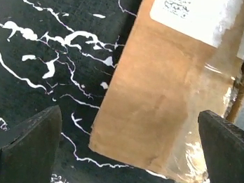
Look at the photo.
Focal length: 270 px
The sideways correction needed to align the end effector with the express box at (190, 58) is 3.4 cm to the right.
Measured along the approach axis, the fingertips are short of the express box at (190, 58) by 3.3 cm.
